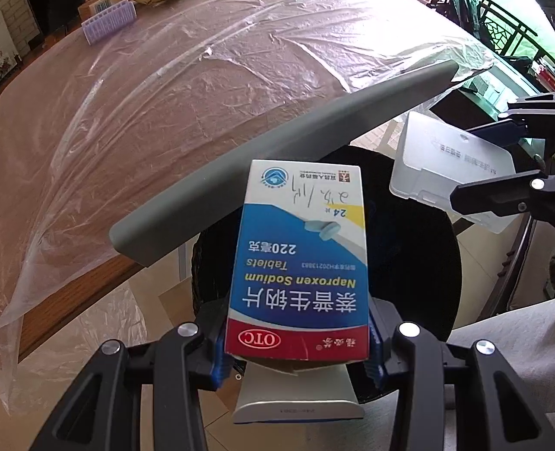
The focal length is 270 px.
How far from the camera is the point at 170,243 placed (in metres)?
0.120

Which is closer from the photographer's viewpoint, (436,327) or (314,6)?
(436,327)

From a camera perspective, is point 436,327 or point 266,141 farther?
point 436,327

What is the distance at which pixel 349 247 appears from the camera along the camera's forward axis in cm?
7.9

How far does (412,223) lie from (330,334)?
0.619ft

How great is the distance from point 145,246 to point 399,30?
0.305 metres

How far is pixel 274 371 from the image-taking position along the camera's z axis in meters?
0.078

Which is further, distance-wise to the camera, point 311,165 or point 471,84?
point 471,84

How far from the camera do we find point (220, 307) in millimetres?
88

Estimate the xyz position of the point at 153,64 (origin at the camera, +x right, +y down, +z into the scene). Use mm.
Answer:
(-104, -130, 171)

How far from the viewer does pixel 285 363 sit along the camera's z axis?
0.237ft

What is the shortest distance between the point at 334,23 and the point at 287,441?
0.978m

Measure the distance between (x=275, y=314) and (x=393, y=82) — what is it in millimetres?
145

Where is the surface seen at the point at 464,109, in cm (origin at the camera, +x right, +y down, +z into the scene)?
(46.7, -29.0, 49.5)

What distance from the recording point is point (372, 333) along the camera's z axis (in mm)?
73

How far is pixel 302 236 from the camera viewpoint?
0.081m

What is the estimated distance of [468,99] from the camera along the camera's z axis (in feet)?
1.542
